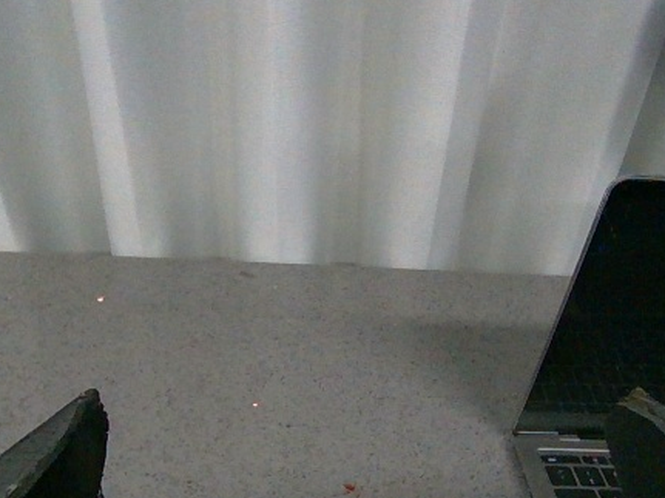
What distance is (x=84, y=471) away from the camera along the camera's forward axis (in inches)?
3.35

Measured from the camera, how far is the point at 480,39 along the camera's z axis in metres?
0.537

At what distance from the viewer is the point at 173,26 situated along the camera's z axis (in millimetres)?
540

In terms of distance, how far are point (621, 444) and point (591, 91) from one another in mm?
538

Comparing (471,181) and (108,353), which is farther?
(471,181)

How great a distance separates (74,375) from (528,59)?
0.478 metres

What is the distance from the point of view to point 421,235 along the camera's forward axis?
2.063 feet

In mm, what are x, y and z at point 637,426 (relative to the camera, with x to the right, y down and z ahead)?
(46, 27, 94)

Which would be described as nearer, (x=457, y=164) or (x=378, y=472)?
(x=378, y=472)

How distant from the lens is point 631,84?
1.839 feet

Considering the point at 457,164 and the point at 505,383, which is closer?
the point at 505,383

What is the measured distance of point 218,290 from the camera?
1.944ft

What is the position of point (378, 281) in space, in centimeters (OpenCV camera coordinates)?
(4.6, 3.3, 62.7)

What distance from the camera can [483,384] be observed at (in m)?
0.493

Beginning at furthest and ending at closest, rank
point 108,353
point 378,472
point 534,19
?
point 534,19
point 108,353
point 378,472

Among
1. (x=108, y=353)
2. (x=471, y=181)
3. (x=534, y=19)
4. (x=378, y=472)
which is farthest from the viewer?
(x=471, y=181)

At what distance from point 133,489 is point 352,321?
0.250 m

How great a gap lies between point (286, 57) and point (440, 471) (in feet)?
1.168

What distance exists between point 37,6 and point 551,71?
18.13 inches

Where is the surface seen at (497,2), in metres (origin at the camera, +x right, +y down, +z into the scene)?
(0.137, -0.205, 0.530)

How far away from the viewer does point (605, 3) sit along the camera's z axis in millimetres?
537

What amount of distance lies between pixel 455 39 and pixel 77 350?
0.407 meters

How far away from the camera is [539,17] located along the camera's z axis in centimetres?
55.6
